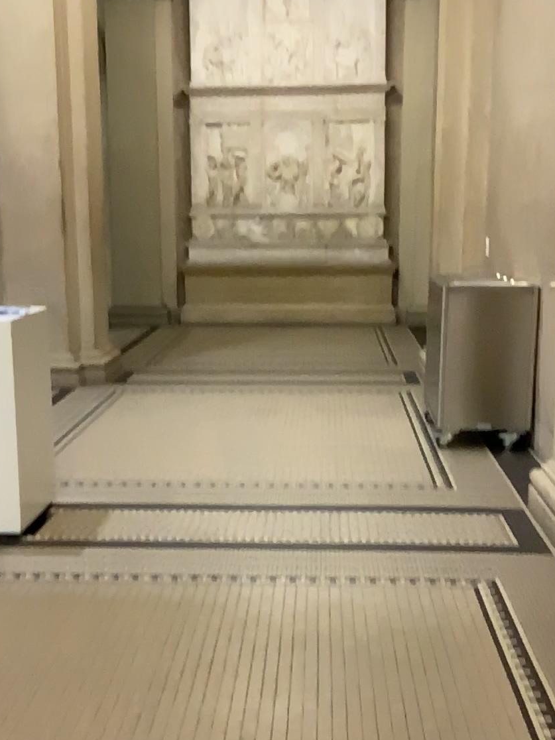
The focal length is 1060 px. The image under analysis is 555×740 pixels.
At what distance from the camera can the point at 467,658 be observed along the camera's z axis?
3.52 metres

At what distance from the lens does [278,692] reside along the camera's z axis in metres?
3.26

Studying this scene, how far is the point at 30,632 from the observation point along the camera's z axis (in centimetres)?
370

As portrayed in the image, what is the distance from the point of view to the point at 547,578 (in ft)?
14.1

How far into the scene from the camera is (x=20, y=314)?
188 inches

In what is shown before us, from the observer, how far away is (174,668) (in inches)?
135

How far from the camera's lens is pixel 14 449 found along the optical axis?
15.5 ft

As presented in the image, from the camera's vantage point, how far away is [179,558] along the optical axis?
4577 millimetres

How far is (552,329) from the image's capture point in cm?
478
